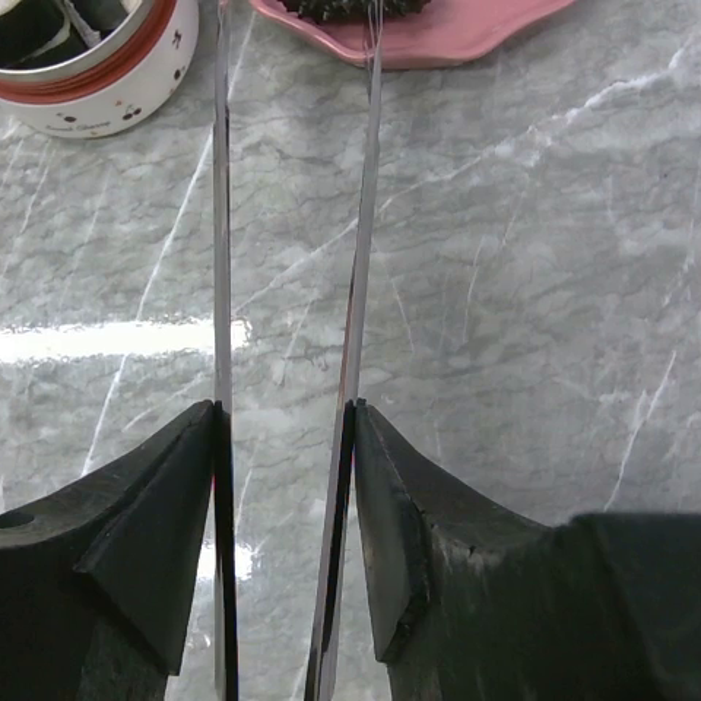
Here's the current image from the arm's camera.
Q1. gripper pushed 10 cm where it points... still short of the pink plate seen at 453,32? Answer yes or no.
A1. yes

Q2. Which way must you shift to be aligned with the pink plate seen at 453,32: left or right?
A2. Right, I think.

